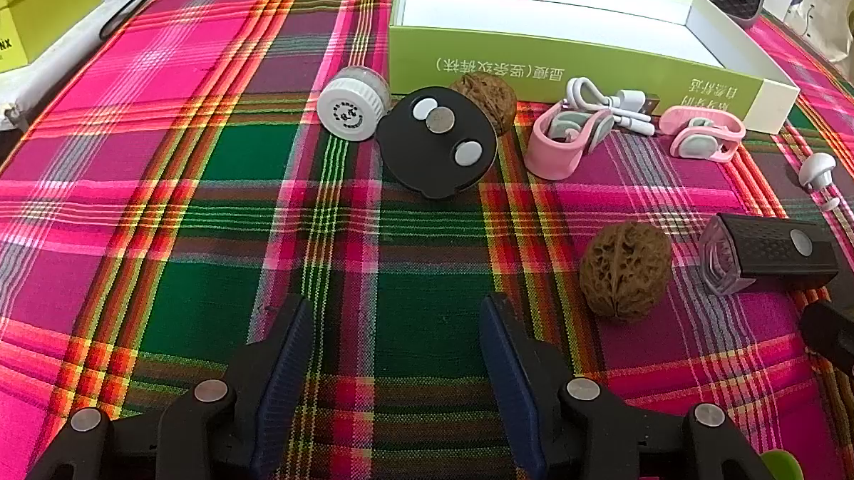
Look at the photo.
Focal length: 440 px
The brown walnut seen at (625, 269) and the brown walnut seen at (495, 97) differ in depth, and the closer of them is the brown walnut seen at (625, 269).
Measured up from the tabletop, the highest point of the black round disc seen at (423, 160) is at 21 mm.
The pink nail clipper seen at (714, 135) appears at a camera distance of 166 mm.
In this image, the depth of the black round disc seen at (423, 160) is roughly 158 mm.
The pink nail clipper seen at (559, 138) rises 18 mm from the tabletop.
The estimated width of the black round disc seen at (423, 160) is 41 mm.
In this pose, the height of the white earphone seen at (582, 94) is 28 mm.
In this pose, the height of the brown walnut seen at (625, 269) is 27 mm.
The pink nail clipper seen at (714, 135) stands 17 mm high.
